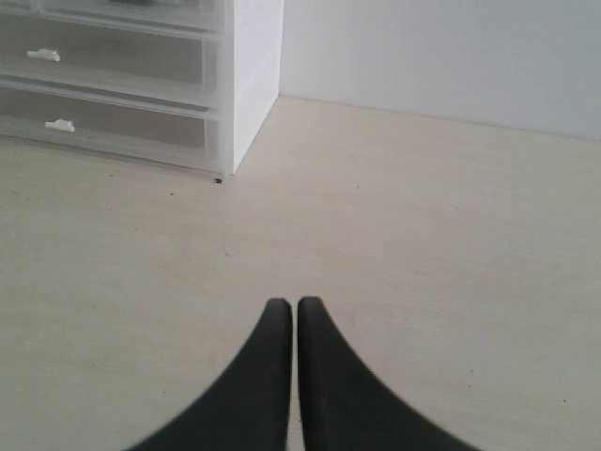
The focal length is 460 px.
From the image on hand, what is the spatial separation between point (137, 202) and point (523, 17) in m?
0.496

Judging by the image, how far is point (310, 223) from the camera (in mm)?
446

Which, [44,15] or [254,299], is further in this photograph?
[44,15]

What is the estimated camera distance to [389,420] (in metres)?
0.066

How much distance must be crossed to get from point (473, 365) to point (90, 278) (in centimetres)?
29.4

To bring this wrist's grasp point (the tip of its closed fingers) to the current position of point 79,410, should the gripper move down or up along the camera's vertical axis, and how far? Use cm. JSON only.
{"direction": "down", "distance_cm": 9.0}

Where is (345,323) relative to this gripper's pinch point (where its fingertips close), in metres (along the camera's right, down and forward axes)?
(0.035, 0.056, 0.230)

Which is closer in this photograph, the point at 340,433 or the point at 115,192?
the point at 340,433

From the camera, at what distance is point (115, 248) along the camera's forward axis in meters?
0.395

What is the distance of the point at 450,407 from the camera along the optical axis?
0.302m

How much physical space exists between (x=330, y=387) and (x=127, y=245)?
1.170 feet

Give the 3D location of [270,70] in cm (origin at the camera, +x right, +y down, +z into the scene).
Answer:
(-3.6, -17.4, 59.2)

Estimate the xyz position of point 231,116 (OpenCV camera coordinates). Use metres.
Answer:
(-0.067, -0.089, 0.458)

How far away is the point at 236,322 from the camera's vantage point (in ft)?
1.122

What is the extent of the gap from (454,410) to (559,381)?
3.36 inches

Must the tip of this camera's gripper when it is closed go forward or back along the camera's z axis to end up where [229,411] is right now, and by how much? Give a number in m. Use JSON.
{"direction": "back", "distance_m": 0.051}

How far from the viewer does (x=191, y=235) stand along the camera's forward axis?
417 mm

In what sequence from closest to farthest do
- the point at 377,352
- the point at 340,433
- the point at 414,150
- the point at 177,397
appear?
the point at 340,433, the point at 177,397, the point at 377,352, the point at 414,150

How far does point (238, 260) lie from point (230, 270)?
0.013 meters

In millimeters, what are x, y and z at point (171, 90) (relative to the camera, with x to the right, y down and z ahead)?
(-124, -112, 450)

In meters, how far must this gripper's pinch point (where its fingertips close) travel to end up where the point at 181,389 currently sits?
0.208

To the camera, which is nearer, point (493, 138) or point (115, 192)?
point (115, 192)

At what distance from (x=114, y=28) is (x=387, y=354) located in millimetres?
365

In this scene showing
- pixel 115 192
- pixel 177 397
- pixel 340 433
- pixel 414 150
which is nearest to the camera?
pixel 340 433

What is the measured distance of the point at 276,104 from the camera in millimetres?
661

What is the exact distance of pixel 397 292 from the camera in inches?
15.00

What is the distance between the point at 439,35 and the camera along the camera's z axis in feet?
1.942
